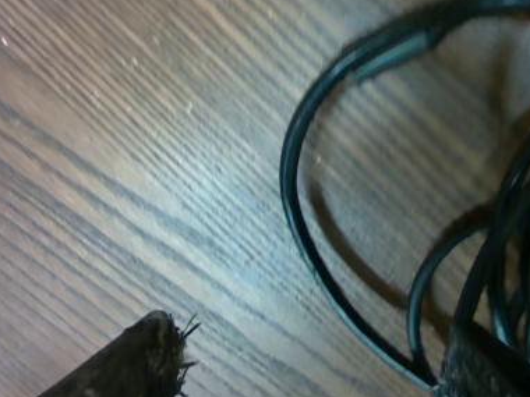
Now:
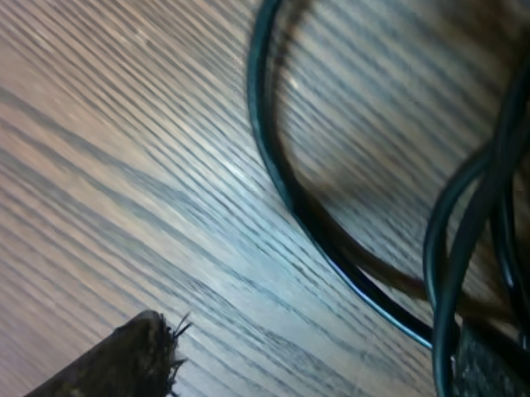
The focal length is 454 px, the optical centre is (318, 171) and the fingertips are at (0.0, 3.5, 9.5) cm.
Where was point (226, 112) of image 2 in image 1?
[258, 176]
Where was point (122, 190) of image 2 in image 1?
[152, 231]
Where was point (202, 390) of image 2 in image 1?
out of view
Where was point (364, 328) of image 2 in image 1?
[358, 359]
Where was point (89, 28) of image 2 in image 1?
[143, 96]
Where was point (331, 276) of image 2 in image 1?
[334, 315]
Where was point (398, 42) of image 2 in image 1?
[404, 137]
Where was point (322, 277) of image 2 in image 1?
[326, 316]
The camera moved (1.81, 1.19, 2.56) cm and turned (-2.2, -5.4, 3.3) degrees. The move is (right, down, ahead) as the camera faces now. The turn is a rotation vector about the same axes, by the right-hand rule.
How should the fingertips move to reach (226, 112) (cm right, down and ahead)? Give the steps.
In image 1: (258, 176)
Lens distortion: small
Without the rotation = (258, 176) rotated by (2.2, 5.4, -3.3) degrees = (301, 161)
Parallax in x = 301 - 226 = 75 px
Pixels from centre = 301 - 318 = -17 px
Depth = (focal length * move right - pixels from centre * move ahead) / parallax = (454 * 1.81 - (-17) * 2.56) / 75 = (821.74 - (-43.52)) / 75 = 865.26 / 75 = 11.5 cm
Right of the camera = (x - centre x) * depth / focal length = (226 - 318) * 11.5 / 454 = -2.3 cm
Down from the camera = (y - centre y) * depth / focal length = (112 - 171) * 11.5 / 454 = -1.5 cm
From the fingertips = (right, down, depth) - fingertips = (-2.3, -1.5, 11.5) - (0.0, 3.5, 9.5) = (-2.3, -5.0, 2.0) cm
Between the fingers? no
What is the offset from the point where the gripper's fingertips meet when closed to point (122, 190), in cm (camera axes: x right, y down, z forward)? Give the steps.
In image 1: (152, 231)
Lens distortion: small
Without the rotation = (152, 231) rotated by (2.2, 5.4, -3.3) degrees = (203, 220)
Parallax in x = 203 - 122 = 81 px
Pixels from centre = 203 - 318 = -115 px
Depth = (focal length * move right - pixels from centre * move ahead) / parallax = (454 * 1.81 - (-115) * 2.56) / 81 = (821.74 - (-294.4)) / 81 = 1116.14 / 81 = 13.8 cm
Right of the camera = (x - centre x) * depth / focal length = (122 - 318) * 13.8 / 454 = -6.0 cm
Down from the camera = (y - centre y) * depth / focal length = (190 - 171) * 13.8 / 454 = 0.6 cm
From the fingertips = (right, down, depth) - fingertips = (-6.0, 0.6, 13.8) - (0.0, 3.5, 9.5) = (-6.0, -2.9, 4.3) cm
Between the fingers? no
